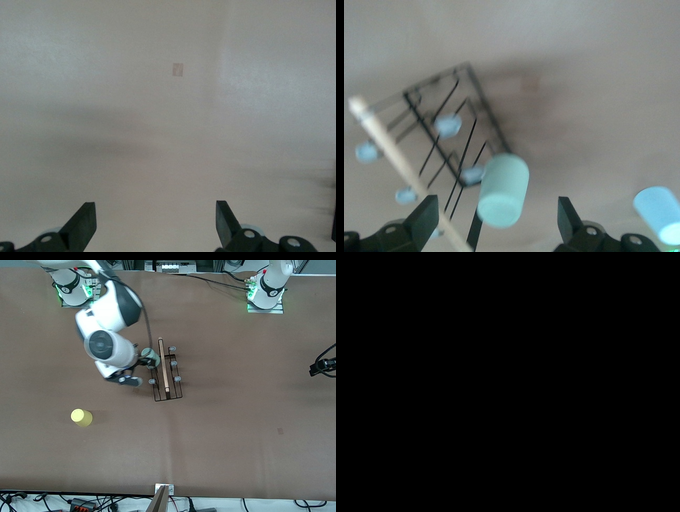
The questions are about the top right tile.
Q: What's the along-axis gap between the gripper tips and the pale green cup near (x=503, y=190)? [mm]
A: 95 mm
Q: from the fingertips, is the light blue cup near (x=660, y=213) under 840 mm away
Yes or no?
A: Yes
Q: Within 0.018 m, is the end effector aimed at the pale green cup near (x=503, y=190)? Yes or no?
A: No
